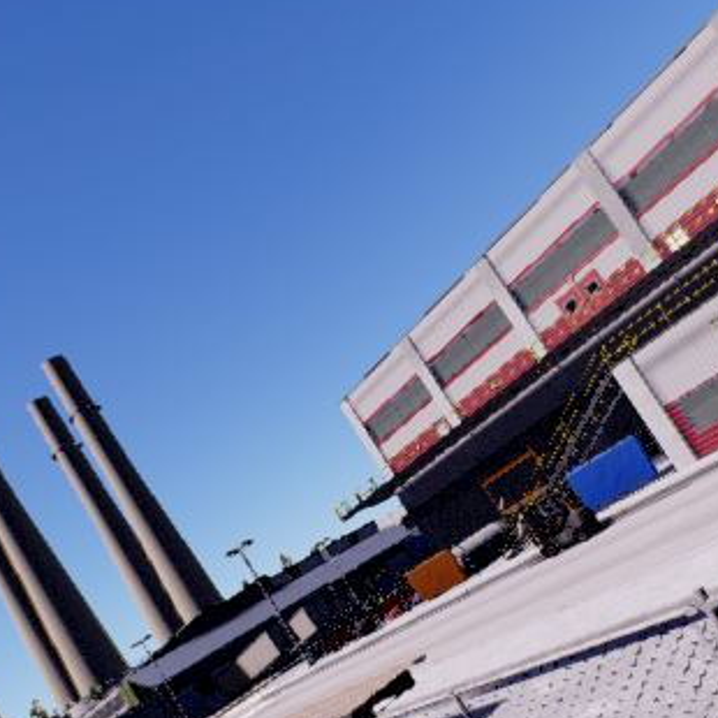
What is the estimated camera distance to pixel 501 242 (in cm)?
4223

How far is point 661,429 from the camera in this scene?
2900cm

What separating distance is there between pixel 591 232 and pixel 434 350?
1272cm

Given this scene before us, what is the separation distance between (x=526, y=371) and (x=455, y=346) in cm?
796

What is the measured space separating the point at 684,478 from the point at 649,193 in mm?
16141

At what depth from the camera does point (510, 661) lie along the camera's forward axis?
14.2 meters

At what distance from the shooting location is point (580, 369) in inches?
1586

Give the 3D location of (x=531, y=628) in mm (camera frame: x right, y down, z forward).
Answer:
(3992, 6242, 16030)

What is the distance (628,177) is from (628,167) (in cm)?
41

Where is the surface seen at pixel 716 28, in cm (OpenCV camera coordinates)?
(1496, -1331, 3261)

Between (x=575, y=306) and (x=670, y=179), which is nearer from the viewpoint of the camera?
(x=670, y=179)

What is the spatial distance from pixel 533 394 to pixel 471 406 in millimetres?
3944

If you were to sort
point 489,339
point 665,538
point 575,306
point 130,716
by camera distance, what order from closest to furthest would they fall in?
point 665,538 < point 130,716 < point 575,306 < point 489,339

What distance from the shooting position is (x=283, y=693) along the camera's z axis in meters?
45.6

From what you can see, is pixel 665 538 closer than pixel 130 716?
Yes

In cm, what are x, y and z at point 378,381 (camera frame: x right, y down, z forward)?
(149, 185, 5134)

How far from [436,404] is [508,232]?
12033 millimetres

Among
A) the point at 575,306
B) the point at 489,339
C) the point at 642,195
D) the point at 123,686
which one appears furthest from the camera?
the point at 123,686

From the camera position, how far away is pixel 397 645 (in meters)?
32.5

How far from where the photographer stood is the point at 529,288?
41684 millimetres

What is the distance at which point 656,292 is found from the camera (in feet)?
120

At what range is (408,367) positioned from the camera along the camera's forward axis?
49113 millimetres
